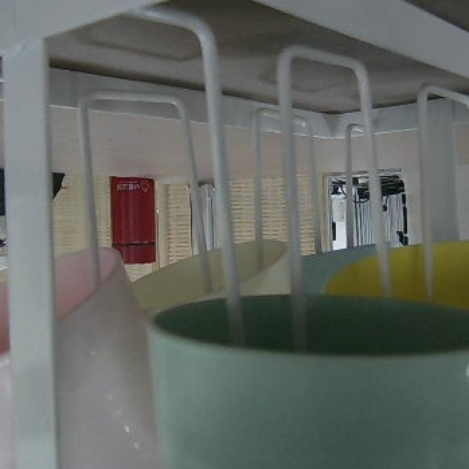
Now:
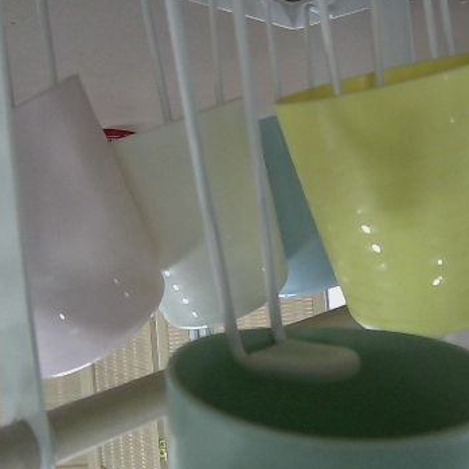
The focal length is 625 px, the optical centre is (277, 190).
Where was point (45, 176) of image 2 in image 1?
[86, 392]
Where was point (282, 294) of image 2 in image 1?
hidden
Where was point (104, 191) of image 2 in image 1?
[143, 388]
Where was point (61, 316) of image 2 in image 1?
out of view
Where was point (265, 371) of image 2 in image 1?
out of view
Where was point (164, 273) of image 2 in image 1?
hidden
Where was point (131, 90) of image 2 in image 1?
[155, 156]
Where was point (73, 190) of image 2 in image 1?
[113, 399]
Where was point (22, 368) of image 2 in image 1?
out of view
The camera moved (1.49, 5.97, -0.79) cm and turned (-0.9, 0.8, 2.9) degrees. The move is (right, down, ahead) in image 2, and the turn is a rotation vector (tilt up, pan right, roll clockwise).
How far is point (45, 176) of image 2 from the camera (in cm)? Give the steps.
In image 1: (86, 392)
Lens distortion: small
Without the rotation = (86, 392) rotated by (0.9, -0.8, -2.9) degrees = (88, 392)
Shift in y = 392 − 176 = 216 px
Pixels from centre = 392 − 190 = 202 px
Depth = (focal length × move down − pixels from centre × move ahead) ÷ shift = (625 × 5.97 − 202 × (-0.79)) ÷ 216 = (3731.25 − (-159.58)) ÷ 216 = 3890.83 ÷ 216 = 18.0 cm
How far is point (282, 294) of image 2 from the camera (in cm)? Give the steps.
In image 1: hidden, so can't triangulate
Depth ≈ 29.4 cm
